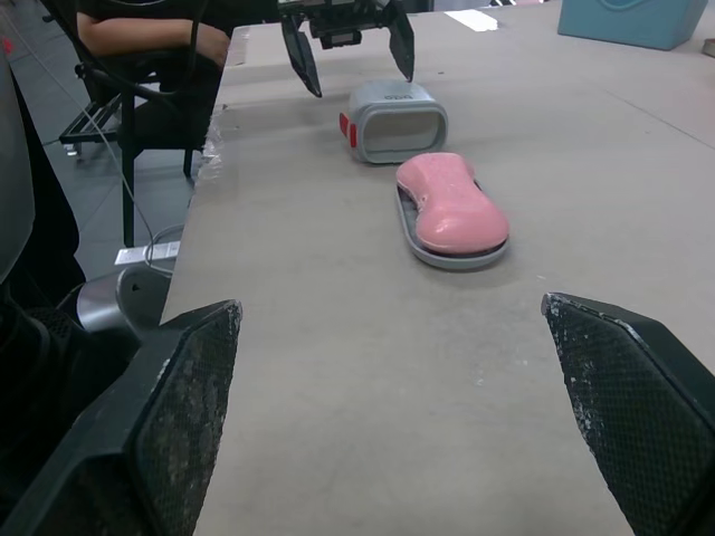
Which is closer to the camera if you compare the surface at (387, 336) and the surface at (184, 497)? Reply in plain English.
It looks like the surface at (184, 497) is nearer.
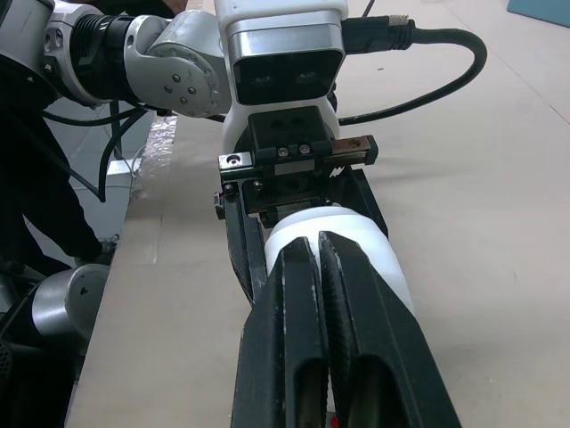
Which is closer to the camera if you compare the surface at (49, 281) and the surface at (66, 80)? Reply in plain English.
It looks like the surface at (66, 80) is nearer.
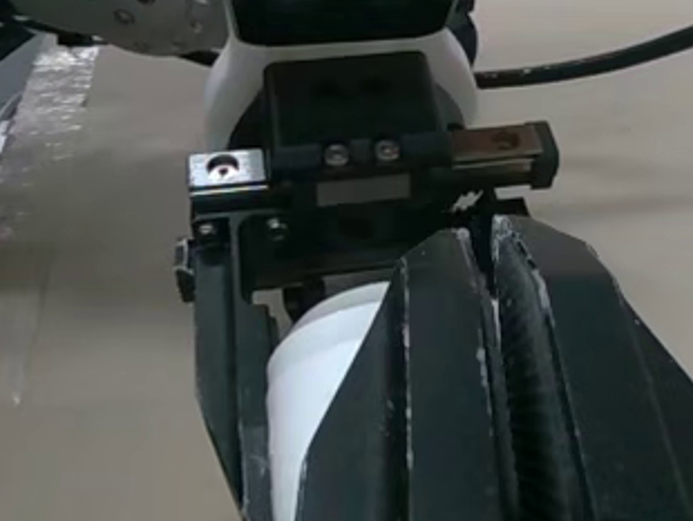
Which is closer to the camera if you compare the surface at (347, 428) and the surface at (48, 269)? Reply in plain English.
It looks like the surface at (347, 428) is nearer.
